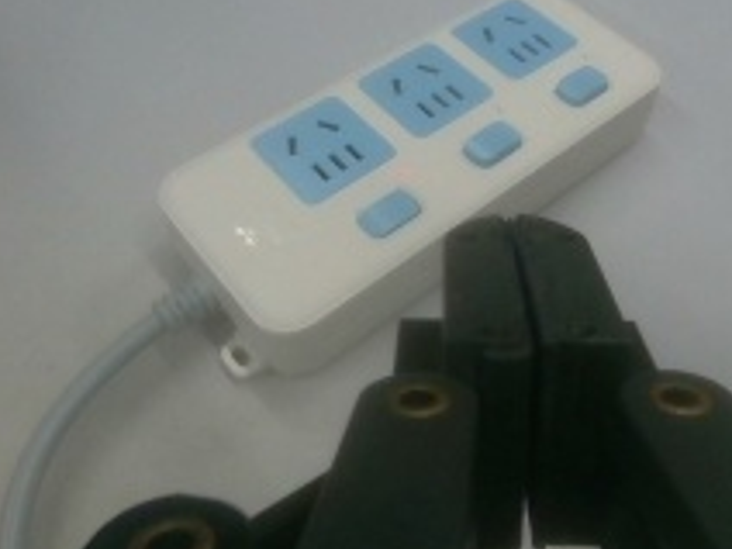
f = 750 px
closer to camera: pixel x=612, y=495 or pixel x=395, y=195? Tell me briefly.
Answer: Should be pixel x=612, y=495.
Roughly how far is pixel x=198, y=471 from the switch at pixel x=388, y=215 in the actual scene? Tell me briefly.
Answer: About 8.8 cm.
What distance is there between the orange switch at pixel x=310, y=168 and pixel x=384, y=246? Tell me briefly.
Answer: No orange switch in view, so I can't say.
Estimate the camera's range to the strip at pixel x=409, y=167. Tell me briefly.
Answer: 23.0 cm or so.
